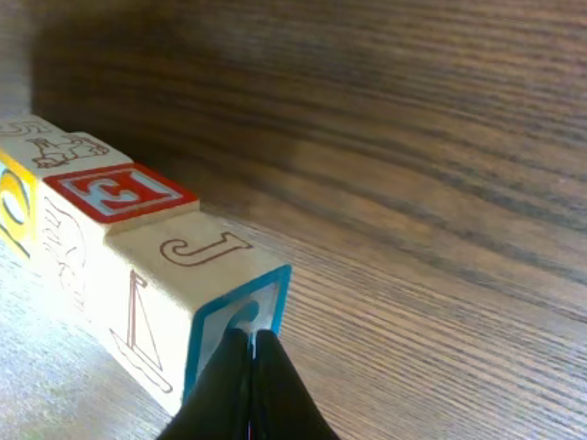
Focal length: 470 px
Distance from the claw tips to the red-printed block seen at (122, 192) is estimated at 4.8 cm.
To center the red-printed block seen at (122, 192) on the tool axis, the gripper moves 3.1 cm left and 2.1 cm up.
